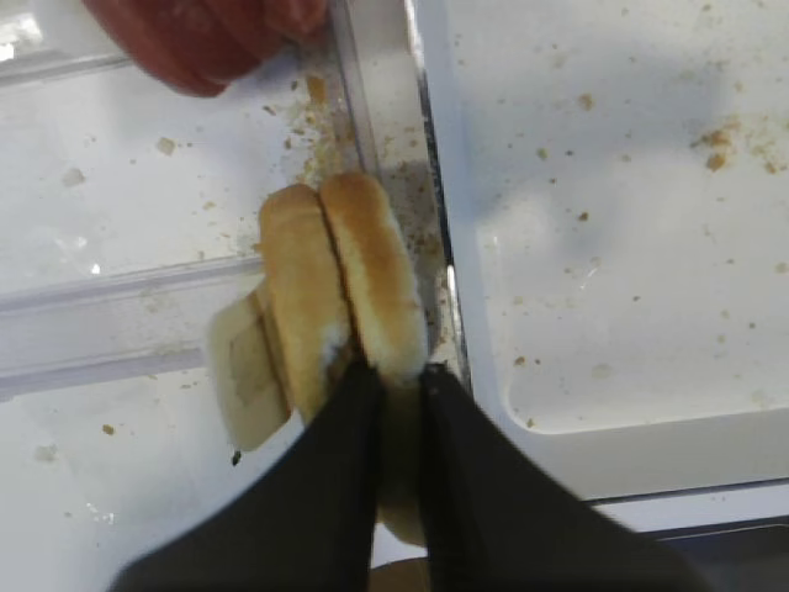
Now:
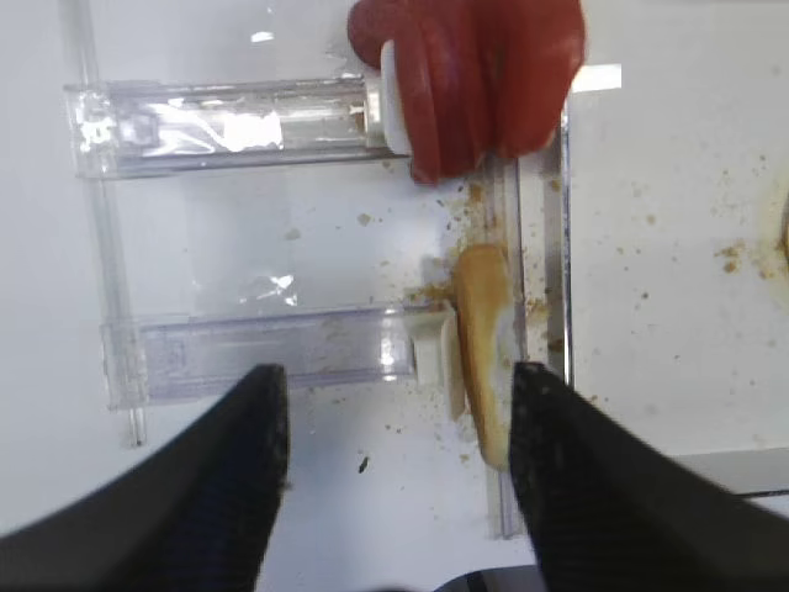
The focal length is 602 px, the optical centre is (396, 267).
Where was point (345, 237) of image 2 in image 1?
[146, 174]
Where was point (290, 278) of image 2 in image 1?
[83, 239]
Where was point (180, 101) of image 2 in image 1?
out of view
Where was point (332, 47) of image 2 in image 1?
out of view
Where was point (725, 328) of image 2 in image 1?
[711, 252]
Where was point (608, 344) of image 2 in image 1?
[536, 288]
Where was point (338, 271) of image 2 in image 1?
[147, 223]
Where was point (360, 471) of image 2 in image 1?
[234, 464]
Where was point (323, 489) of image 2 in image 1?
[193, 485]
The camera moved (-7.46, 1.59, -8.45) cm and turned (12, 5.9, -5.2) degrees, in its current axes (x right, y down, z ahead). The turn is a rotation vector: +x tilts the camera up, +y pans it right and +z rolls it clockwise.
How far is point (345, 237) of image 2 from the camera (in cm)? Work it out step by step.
Same point in image 1: (146, 174)
Lens distortion: small
Without the rotation = (146, 174) rotated by (-12, -5.9, 5.2) degrees = (78, 273)
Parallax in x = 78 − 345 = -267 px
Pixels from centre = 78 − 396 = -318 px
Depth = (focal length × move right − pixels from centre × move ahead) / parallax = (602 × (-7.46) − (-318) × (-8.45)) / (-267) = (-4490.92 − 2687.1) / (-267) = -7178.02 / (-267) = 26.9 cm
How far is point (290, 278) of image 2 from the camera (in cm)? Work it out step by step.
Same point in image 1: (83, 239)
Lens distortion: small
Without the rotation = (83, 239) rotated by (-12, -5.9, 5.2) degrees = (-5, 335)
Parallax in x = -5 − 290 = -295 px
Pixels from centre = -5 − 396 = -401 px
Depth = (focal length × move right − pixels from centre × move ahead) / parallax = (602 × (-7.46) − (-401) × (-8.45)) / (-295) = (-4490.92 − 3388.45) / (-295) = -7879.37 / (-295) = 26.7 cm
